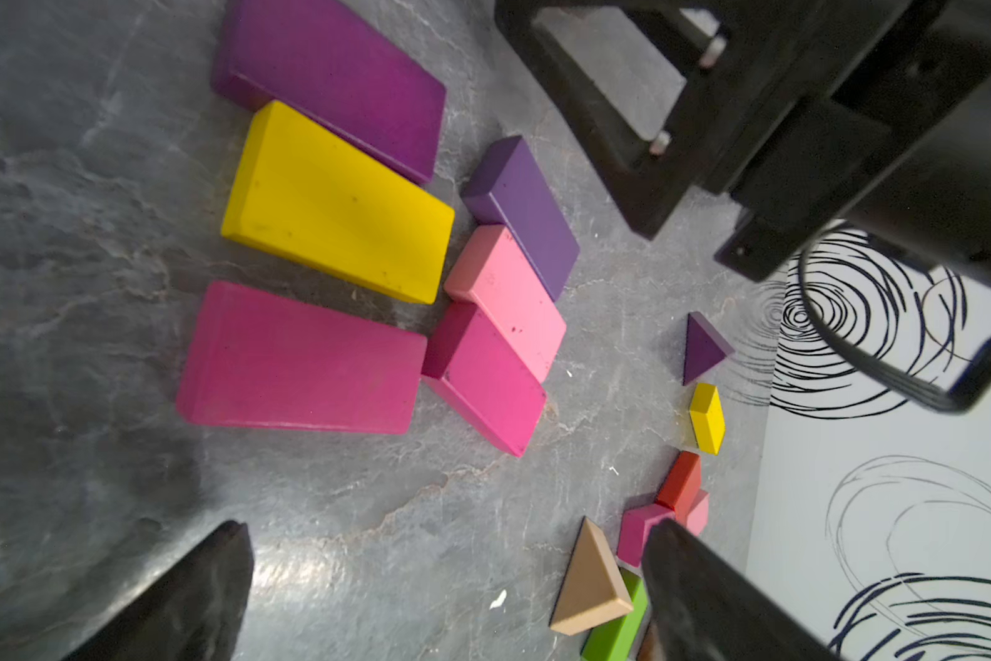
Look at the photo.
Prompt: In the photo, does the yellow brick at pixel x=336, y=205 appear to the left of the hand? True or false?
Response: true

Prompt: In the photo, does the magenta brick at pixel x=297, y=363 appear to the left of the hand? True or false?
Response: true

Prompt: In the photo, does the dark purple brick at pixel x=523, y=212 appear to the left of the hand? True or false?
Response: false

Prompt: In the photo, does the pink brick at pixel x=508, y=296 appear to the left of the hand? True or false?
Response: false

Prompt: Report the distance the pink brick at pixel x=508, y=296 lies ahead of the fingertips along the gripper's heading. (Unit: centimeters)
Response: 7.9 centimeters

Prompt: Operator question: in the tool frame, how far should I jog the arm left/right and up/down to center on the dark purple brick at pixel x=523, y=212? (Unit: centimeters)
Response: right by 3.0 centimeters and up by 4.3 centimeters

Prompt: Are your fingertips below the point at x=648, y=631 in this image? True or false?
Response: false

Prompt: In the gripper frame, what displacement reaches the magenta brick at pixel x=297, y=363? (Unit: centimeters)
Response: left by 3.6 centimeters, up by 2.9 centimeters and forward by 2.2 centimeters

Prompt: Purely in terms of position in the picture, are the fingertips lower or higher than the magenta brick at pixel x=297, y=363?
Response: lower

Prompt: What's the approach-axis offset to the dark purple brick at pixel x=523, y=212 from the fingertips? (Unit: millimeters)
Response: 94 millimeters

